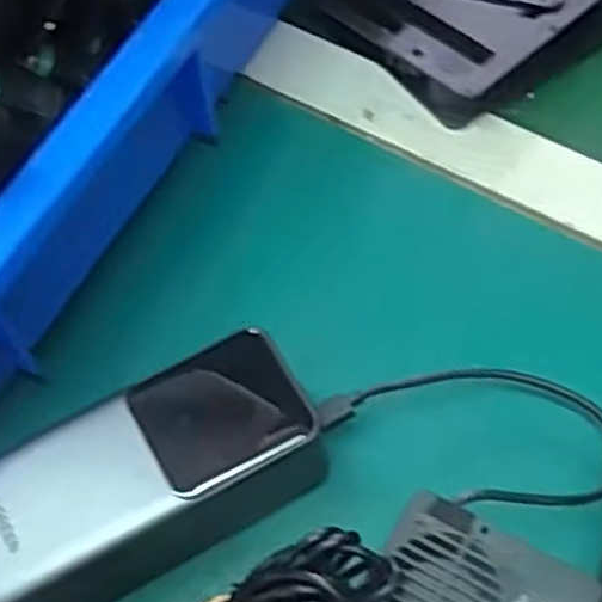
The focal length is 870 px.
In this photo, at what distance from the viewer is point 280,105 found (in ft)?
1.433

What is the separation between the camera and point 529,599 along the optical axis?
0.881ft

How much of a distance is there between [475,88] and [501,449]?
0.168m

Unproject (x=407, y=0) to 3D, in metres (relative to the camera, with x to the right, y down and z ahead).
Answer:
(0.054, -0.147, 0.450)

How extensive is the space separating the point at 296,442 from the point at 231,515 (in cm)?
5.5

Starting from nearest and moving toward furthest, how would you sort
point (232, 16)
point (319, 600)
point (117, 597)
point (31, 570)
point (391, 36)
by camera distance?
point (319, 600) → point (31, 570) → point (117, 597) → point (232, 16) → point (391, 36)

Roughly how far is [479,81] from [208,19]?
4.89 inches

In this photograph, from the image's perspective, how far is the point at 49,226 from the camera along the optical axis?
31.8 centimetres

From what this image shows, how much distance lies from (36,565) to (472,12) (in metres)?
0.321

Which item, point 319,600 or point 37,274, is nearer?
point 319,600

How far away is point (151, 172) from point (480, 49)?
163mm

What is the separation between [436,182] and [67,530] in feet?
0.755

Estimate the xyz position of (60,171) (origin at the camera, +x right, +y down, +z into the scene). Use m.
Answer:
(-0.082, -0.043, 0.317)

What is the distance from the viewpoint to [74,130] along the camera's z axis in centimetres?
32.5

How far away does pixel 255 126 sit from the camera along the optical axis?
1.418ft

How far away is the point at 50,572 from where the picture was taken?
0.287 metres

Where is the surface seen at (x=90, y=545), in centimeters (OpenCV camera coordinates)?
(-7.0, 8.2, 29.1)

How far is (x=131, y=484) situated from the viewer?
29.7cm

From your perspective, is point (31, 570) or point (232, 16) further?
point (232, 16)

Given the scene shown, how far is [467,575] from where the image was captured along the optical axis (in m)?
0.261

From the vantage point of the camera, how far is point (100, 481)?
0.297 metres

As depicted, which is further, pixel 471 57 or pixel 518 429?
pixel 471 57

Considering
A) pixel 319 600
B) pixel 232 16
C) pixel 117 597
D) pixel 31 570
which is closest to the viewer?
pixel 319 600
